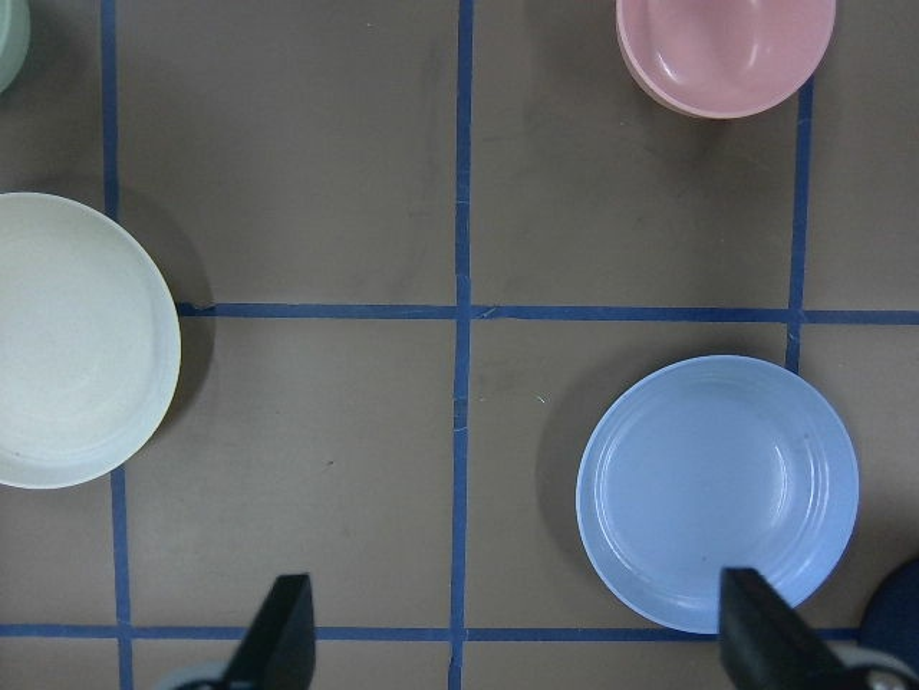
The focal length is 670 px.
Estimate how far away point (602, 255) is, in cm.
47.2
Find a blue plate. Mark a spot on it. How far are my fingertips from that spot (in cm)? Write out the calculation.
Where the fingertips would meet: pixel (511, 585), depth ≈ 16.0 cm
Blue plate: pixel (718, 493), depth ≈ 48.7 cm
Ahead = object depth - fingertip depth = 48.7 - 16.0 = 32.7 cm
Right of the fingertips ≈ 17.5 cm
Down from the fingertips ≈ 5.1 cm
Straight-line distance = sqrt(ahead^2 + right^2 + down^2) = sqrt(32.7^2 + 17.5^2 + 5.1^2) = 37.4 cm
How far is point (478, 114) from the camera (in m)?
0.462
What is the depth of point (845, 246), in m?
0.475
